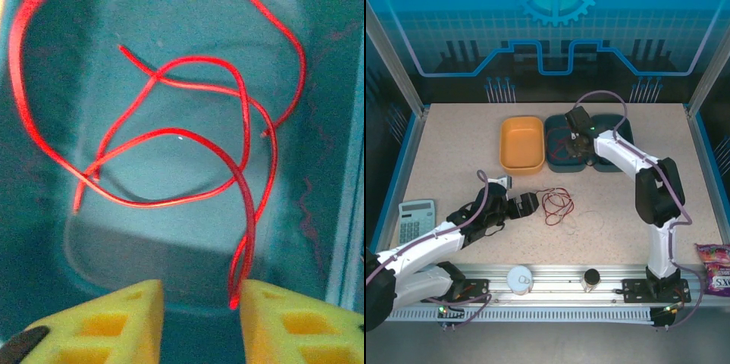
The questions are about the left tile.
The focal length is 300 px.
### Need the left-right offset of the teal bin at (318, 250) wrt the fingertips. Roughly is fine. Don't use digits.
right: five centimetres

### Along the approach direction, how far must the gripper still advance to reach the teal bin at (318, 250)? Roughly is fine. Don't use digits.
four centimetres

